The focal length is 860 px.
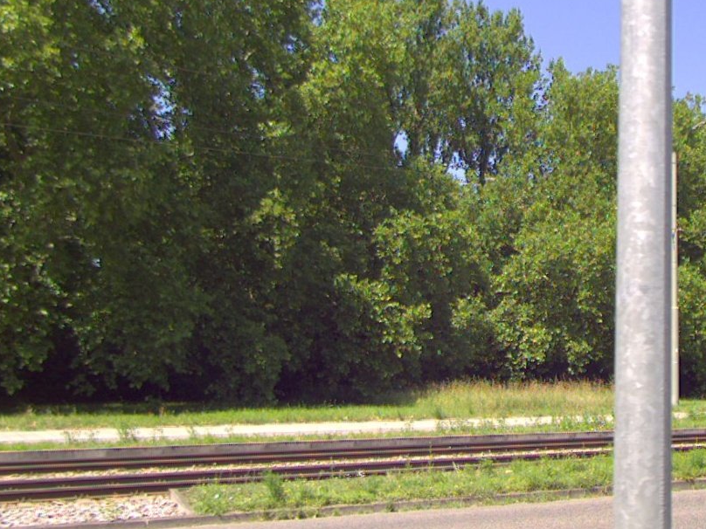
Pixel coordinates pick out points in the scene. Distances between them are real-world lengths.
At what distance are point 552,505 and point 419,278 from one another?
37136mm

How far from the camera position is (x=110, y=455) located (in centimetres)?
1406

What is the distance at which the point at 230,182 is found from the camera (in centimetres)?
3137

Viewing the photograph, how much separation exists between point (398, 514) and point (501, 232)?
49.1 m

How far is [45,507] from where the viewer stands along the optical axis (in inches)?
374

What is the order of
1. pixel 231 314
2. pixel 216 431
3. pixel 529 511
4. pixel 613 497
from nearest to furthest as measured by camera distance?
1. pixel 529 511
2. pixel 613 497
3. pixel 216 431
4. pixel 231 314

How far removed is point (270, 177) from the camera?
31.6 metres

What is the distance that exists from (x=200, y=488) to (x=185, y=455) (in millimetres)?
4439

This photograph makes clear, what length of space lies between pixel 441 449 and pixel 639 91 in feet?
42.9

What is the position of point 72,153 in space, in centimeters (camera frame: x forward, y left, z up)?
(2375, 711, 269)

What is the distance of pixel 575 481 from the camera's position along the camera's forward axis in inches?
460

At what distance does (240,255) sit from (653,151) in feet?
104

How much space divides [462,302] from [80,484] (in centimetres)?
4347

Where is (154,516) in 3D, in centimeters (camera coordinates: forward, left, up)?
(940, 213, -262)

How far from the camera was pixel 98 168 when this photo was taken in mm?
24278

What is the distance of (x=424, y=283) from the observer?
43.7m

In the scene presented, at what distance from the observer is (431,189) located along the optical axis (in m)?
38.6

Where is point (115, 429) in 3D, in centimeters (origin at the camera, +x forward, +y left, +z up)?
(1851, 491, -334)

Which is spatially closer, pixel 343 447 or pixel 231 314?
pixel 343 447

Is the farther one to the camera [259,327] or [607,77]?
[259,327]

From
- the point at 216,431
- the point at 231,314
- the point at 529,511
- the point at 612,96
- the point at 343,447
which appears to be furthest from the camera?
the point at 231,314

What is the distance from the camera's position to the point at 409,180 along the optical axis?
127ft

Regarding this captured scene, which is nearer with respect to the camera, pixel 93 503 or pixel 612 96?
pixel 612 96
